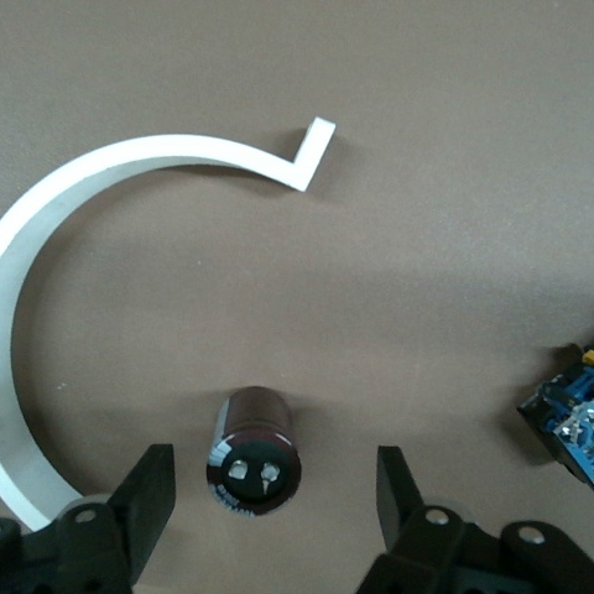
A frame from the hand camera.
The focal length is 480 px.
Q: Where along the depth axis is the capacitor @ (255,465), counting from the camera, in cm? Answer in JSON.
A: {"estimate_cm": 14.7}
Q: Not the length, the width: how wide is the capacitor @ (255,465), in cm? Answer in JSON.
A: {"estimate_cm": 2.7}
